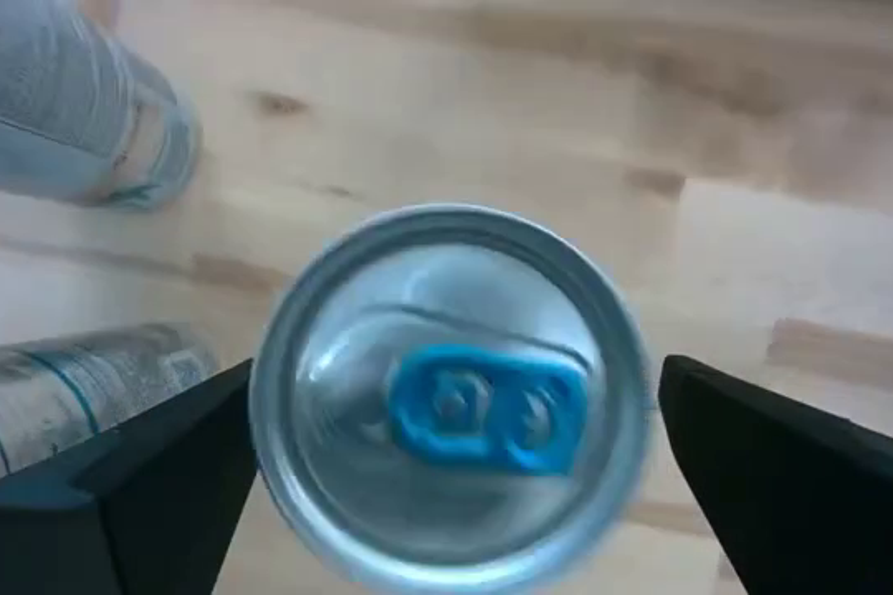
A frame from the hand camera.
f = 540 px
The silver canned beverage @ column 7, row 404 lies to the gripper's left.
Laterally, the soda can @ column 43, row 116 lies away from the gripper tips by 101 mm to the left.
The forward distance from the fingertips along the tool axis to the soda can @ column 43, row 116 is 37 mm.
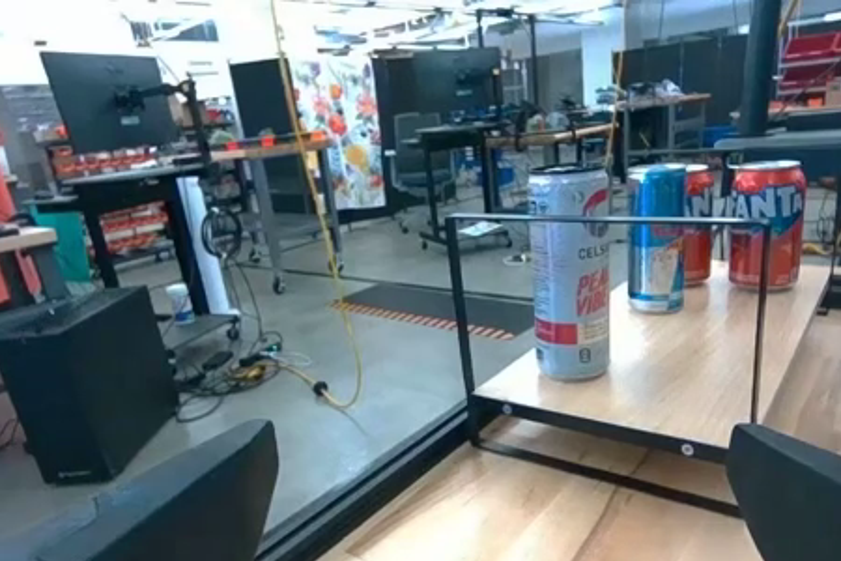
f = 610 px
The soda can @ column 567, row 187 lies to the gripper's right.
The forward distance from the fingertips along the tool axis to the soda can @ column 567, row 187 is 327 mm.
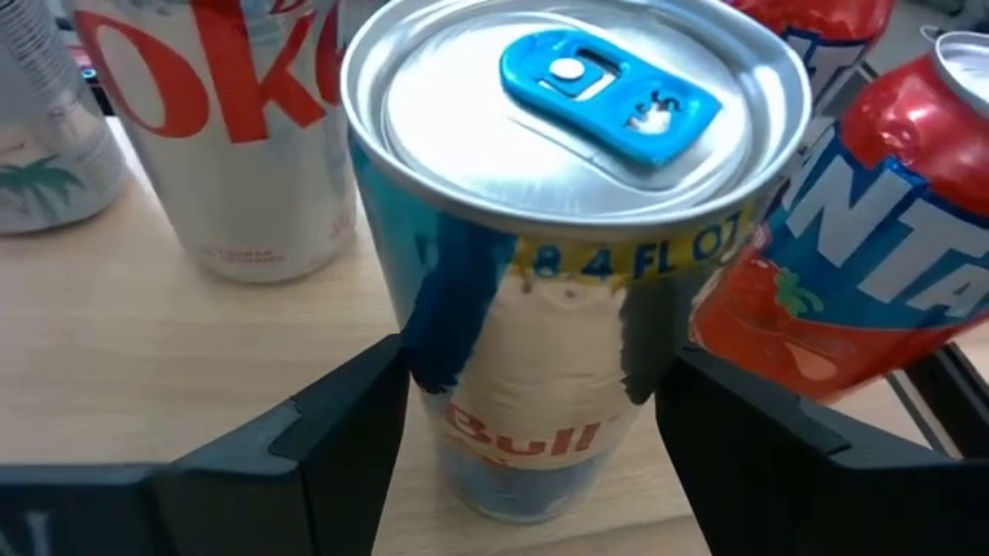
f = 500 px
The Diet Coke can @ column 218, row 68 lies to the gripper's left.
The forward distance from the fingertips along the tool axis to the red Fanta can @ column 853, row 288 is 27 mm.
